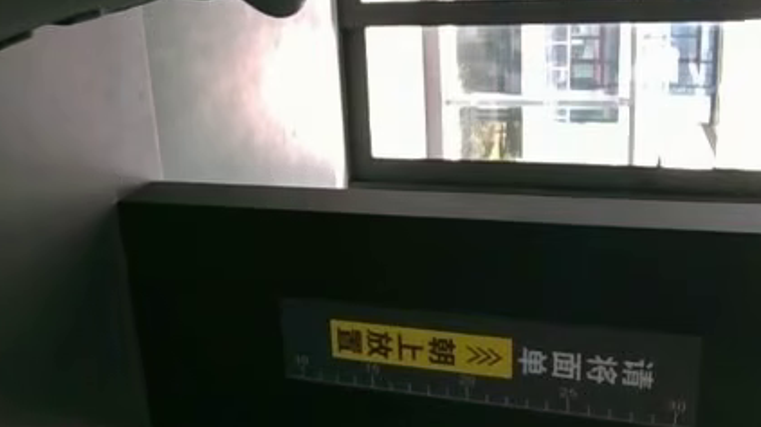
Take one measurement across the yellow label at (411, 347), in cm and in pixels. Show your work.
Actual size ≈ 9.1 cm
Endpoints: (330, 339), (513, 359)
Size in the image = √((513 - 330)² + (359 - 339)²) = 184 px
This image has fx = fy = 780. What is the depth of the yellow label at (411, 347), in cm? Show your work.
Distance = focal length · actual size / size in the image = 780 · 9.1 / 184 = 38.6 cm
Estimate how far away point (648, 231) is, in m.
0.333
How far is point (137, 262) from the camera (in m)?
0.419
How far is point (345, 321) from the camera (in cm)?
38.5
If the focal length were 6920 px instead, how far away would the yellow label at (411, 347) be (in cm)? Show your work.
Distance = focal length · actual size / size in the image = 6920 · 9.1 / 184 = 342.2 cm
